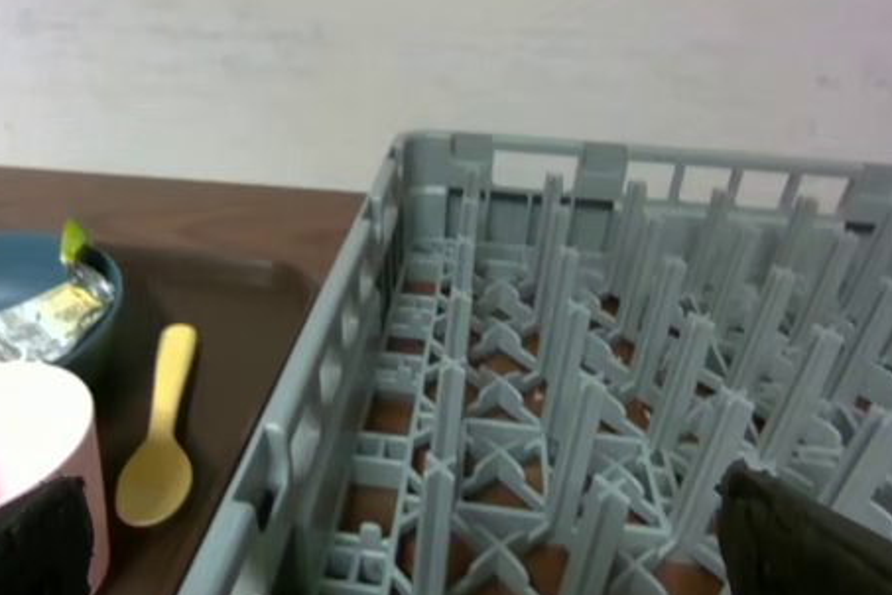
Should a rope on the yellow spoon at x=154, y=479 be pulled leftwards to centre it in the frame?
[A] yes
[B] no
[B] no

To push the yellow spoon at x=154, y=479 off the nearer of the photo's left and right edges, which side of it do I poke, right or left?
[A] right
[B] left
[A] right

